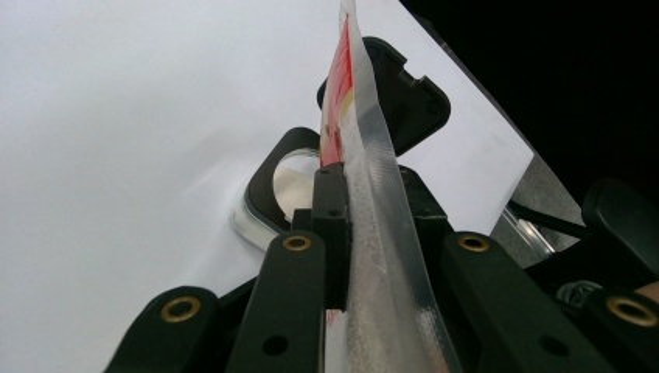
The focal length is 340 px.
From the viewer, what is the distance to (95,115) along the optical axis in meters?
0.26

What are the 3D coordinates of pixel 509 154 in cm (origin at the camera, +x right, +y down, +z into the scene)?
(23.9, -4.3, 44.8)

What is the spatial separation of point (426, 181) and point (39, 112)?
351mm

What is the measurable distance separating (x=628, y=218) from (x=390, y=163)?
0.41 m

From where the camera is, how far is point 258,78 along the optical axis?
13.01 inches

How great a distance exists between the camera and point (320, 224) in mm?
85

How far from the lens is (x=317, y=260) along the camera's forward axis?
71 mm

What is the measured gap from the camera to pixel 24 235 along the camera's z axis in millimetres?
222

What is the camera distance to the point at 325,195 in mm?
95

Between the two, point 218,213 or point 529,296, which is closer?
point 529,296

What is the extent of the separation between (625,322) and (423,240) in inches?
1.56

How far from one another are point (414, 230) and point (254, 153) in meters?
0.25

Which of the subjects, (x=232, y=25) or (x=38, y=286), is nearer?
(x=38, y=286)

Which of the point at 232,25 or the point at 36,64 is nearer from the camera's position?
the point at 36,64

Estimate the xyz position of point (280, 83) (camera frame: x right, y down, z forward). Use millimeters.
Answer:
(-49, -104, 339)

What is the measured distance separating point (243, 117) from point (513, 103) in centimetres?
99.0

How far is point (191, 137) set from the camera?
0.29 meters

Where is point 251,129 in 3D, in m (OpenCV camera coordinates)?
(-0.073, -0.053, 0.312)

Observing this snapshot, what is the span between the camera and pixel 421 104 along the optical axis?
0.20m

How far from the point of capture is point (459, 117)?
428 millimetres

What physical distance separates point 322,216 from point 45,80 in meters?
0.29

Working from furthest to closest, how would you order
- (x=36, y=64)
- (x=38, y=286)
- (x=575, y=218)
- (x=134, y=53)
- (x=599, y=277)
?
(x=575, y=218)
(x=599, y=277)
(x=134, y=53)
(x=36, y=64)
(x=38, y=286)

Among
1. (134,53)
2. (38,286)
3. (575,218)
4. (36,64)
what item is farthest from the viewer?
(575,218)
